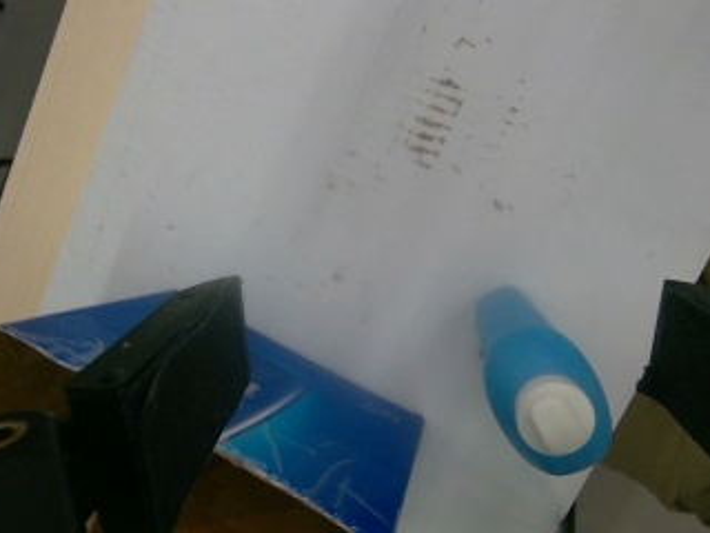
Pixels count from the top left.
Camera distance of the spot at x=677, y=265 (centimeters)? Digits only. 34.8
Between the spot at x=502, y=63 and the spot at x=143, y=178, which is at greater depth? spot at x=143, y=178
is the spot at x=500, y=458 more distant from the lens than the spot at x=602, y=505 no
